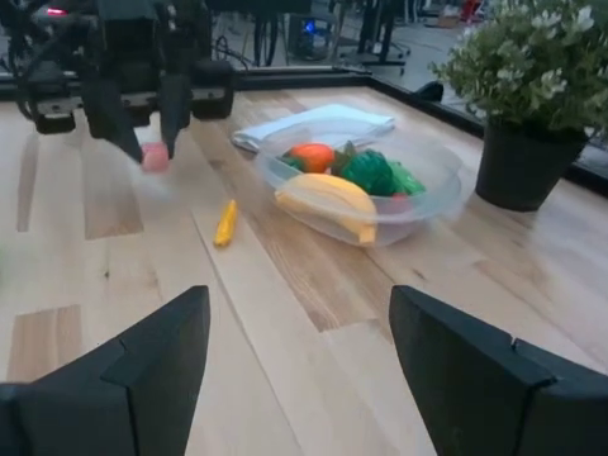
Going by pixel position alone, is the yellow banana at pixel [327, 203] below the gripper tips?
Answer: no
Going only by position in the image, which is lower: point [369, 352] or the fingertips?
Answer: point [369, 352]
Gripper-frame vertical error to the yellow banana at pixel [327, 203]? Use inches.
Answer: 1.4 down
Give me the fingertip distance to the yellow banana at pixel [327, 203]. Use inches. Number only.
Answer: 8.6
